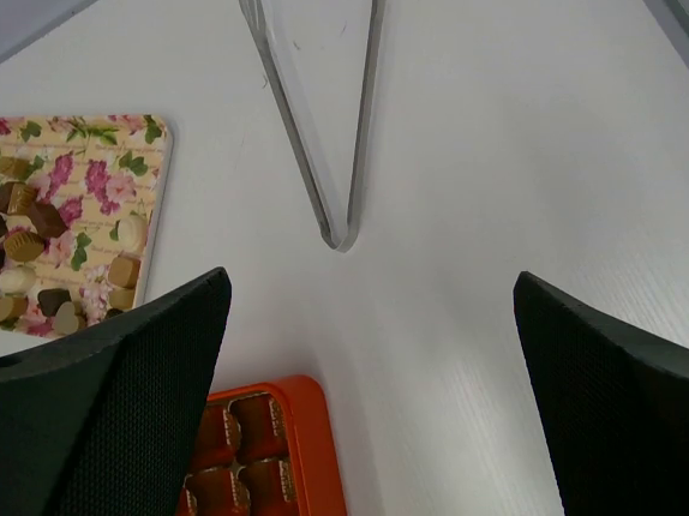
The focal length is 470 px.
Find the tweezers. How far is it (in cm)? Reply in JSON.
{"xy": [250, 0], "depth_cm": 44.4}
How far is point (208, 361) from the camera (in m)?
0.131
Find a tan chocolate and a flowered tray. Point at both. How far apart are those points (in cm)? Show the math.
Tan chocolate: pixel (125, 269), depth: about 41.1 cm
Flowered tray: pixel (97, 167), depth: about 45.5 cm
Difference in the image plane: about 10.9 cm
Depth difference = 45.5 - 41.1 = 4.4 cm
Distance = sqrt(difference in the image plane^2 + depth difference^2) = sqrt(10.9^2 + 4.4^2) = 11.8 cm
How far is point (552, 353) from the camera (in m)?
0.118
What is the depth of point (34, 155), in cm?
48.5
